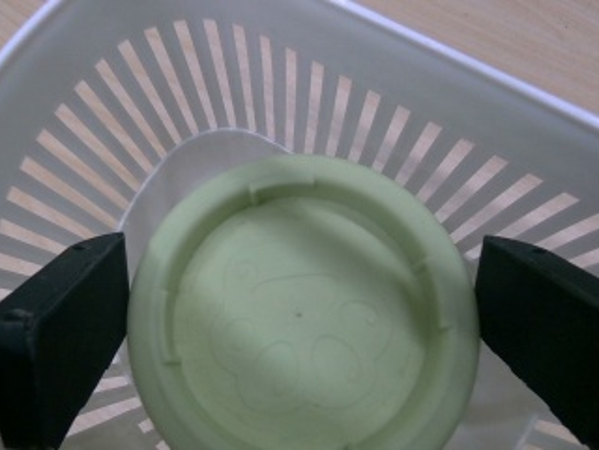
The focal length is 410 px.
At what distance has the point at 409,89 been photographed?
0.309ft

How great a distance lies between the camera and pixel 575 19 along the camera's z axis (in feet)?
0.700

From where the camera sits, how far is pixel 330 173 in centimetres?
8.8

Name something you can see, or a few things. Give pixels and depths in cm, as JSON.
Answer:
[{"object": "pale green round lid", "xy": [300, 300], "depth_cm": 8.2}, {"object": "basket", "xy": [468, 85], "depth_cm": 8.5}]

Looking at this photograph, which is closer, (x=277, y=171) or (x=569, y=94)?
(x=277, y=171)

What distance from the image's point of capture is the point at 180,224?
0.083 metres

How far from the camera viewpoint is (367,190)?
0.286 ft

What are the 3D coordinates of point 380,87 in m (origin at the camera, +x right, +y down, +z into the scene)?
(0.019, -0.033, 0.099)

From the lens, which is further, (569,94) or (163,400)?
(569,94)

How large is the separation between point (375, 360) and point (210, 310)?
0.033 meters

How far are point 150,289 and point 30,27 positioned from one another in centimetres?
6.3

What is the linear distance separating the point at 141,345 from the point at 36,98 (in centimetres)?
6.3

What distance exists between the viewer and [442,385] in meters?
0.076

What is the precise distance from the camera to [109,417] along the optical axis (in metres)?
0.154

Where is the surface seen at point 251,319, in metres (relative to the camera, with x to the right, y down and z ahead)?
(-0.010, 0.019, 0.080)

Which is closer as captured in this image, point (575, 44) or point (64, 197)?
point (64, 197)

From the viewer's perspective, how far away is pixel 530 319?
0.257ft
